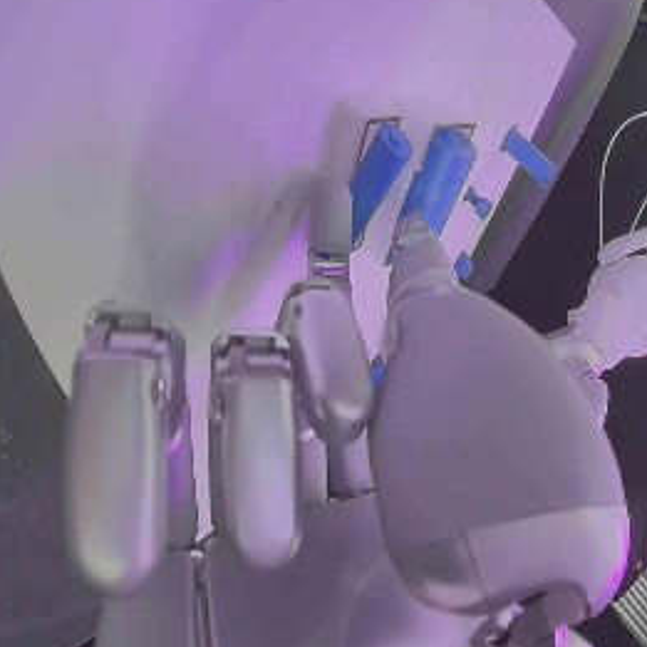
[INFO] point (x=506, y=53) observed depth: 5.9 inches
[INFO] point (x=308, y=112) depth from viewpoint: 4.0 inches
[INFO] point (x=112, y=239) depth from viewpoint: 3.3 inches
[INFO] point (x=187, y=85) distance to camera: 2.9 inches
[INFO] point (x=623, y=18) minus point (x=80, y=293) depth: 7.4 inches
